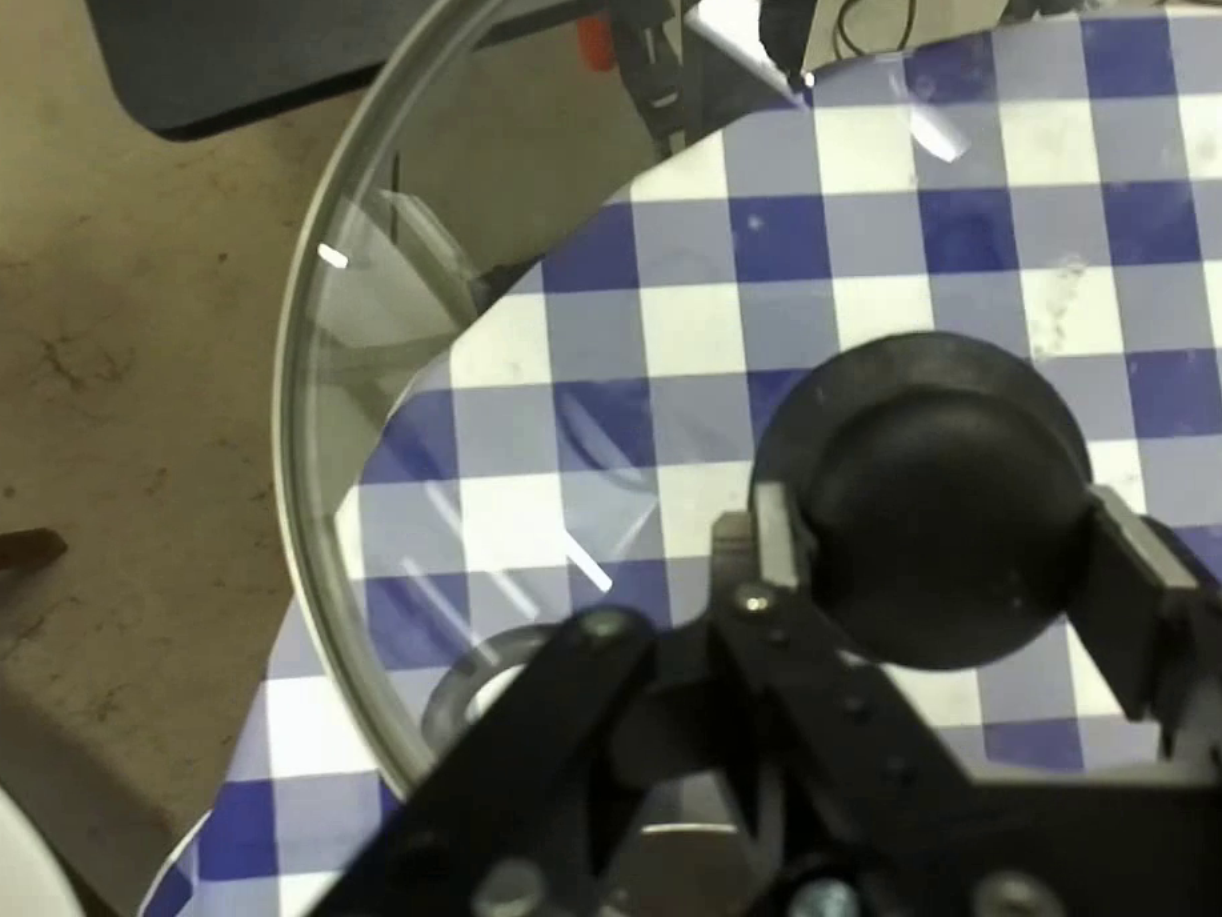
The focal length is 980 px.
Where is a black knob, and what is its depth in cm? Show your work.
Location: (948, 532)
Edges: (863, 345), (1011, 654)
Size in pixels = √((1011 - 863)² + (654 - 345)²) = 343 px
Actual size ≈ 5.8 cm
Distance from the camera = focal length × actual size / size in pixels = 980 × 5.8 / 343 = 16.6 cm
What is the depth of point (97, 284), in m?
1.213
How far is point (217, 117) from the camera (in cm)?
39.8
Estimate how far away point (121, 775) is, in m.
1.157
